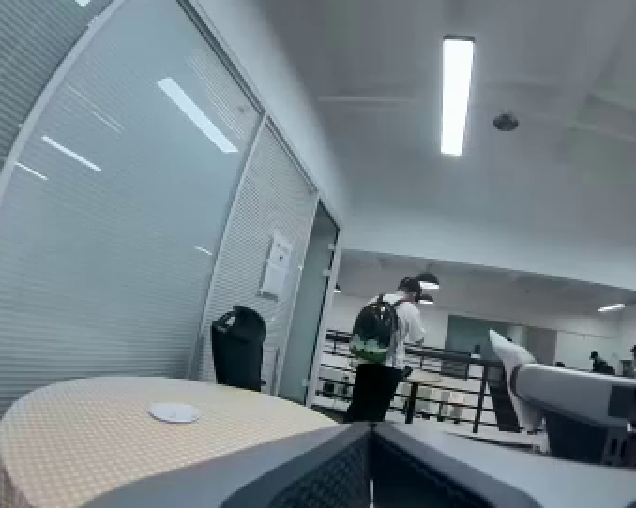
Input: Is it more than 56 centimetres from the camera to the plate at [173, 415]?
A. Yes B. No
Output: A
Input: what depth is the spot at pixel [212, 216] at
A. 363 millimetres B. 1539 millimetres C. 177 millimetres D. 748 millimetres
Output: B
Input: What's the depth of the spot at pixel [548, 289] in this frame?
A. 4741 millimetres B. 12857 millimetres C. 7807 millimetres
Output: A
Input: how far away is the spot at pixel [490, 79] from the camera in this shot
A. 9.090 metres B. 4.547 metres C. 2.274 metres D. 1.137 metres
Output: C
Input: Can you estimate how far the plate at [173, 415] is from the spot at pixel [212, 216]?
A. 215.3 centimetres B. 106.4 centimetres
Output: B
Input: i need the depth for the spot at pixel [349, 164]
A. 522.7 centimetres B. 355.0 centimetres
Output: B
